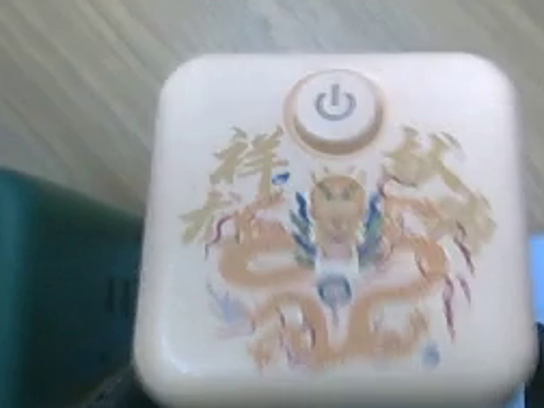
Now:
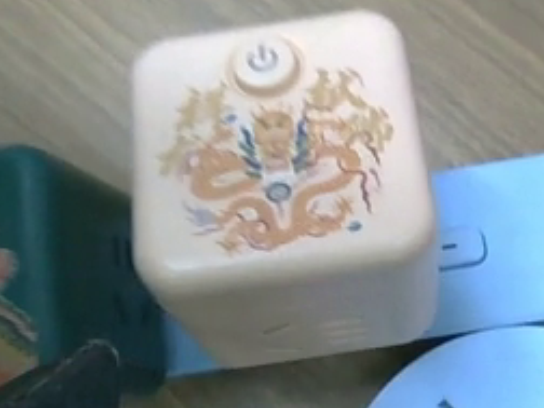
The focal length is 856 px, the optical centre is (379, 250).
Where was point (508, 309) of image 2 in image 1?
out of view
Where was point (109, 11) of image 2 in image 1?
out of view
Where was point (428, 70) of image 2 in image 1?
hidden
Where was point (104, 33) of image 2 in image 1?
[125, 23]
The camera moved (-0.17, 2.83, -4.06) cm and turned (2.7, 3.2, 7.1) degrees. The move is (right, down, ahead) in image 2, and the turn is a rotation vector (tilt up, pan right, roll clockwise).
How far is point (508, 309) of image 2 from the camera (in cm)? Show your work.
Match in image 1: out of view, so can't triangulate
Depth by eye ≈ 22.4 cm
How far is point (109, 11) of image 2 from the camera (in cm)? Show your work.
Match in image 1: out of view, so can't triangulate
Depth by eye ≈ 27.9 cm
